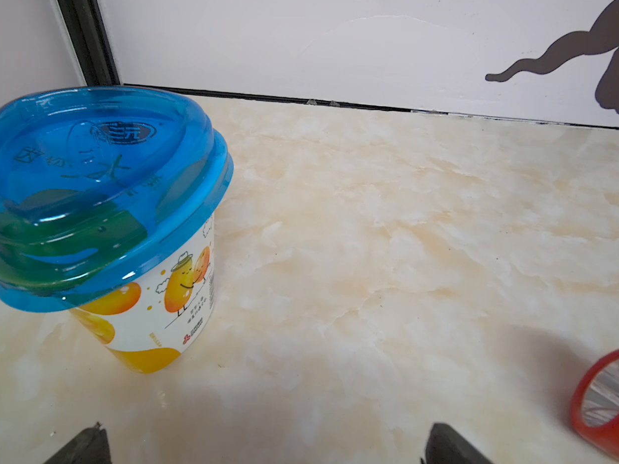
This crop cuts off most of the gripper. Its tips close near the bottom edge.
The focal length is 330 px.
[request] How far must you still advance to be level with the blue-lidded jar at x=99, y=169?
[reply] Approximately 5.4 cm.
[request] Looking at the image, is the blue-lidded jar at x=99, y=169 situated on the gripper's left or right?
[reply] Left.
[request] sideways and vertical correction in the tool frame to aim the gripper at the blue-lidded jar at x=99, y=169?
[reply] Left 5.6 cm, up 6.2 cm.
